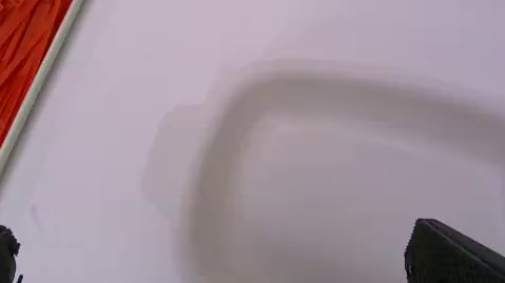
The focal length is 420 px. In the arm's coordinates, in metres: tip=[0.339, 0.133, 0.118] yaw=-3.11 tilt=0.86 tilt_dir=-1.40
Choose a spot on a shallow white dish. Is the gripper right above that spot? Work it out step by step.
Shallow white dish: pixel (346, 176)
Where the gripper would land: (257, 261)
Gap right in the picture: about 0.053 m
Gap up in the picture: about 0.045 m
Picture right, in the arm's axes = (cos(yaw), sin(yaw)) = (cos(-3.11), sin(-3.11)) = (-1.000, -0.032)
Picture up, in the arm's axes = (-sin(yaw), cos(yaw)) = (0.032, -1.000)
Move = gap right * picture right + gap up * picture up = 0.053 * (-1.000, -0.032) + 0.045 * (0.032, -1.000) = (-0.052, -0.047) m
Goal = tip + move = (0.339, 0.133) + (-0.052, -0.047) = (0.287, 0.086) m
Length of the move = sqrt((-0.052)^2 + (-0.047)^2) = 0.070 m
Lined up (within 0.02 m)? 0.070 >= 0.02, so no
